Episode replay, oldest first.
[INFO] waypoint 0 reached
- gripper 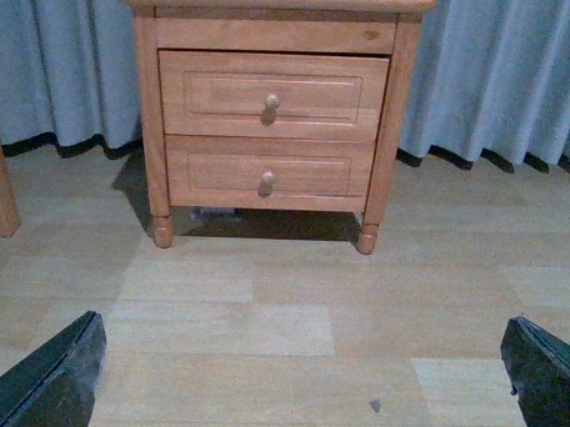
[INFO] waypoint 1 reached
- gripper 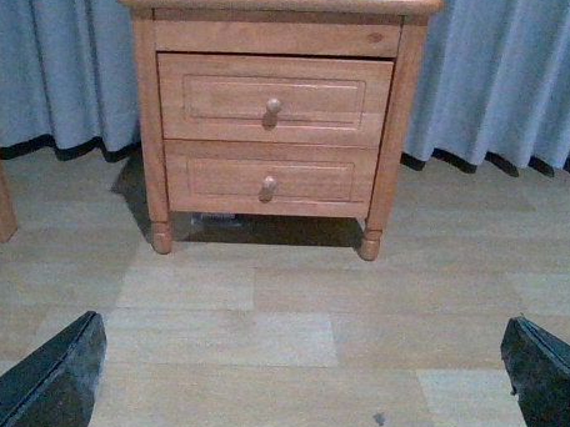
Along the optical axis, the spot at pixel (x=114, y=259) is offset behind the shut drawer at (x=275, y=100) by 136 mm.
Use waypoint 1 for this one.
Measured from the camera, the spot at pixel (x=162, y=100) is 814 mm away.
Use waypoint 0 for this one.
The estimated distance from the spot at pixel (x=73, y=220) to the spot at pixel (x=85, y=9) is 460 mm.
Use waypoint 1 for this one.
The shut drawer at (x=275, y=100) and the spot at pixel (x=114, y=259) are 441 mm apart.
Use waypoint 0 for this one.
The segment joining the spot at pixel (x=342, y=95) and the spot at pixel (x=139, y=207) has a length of 554 mm.
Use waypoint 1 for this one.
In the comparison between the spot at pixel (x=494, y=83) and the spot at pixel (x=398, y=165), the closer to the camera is the spot at pixel (x=398, y=165).
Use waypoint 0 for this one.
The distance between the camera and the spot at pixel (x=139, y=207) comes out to 1129 mm.
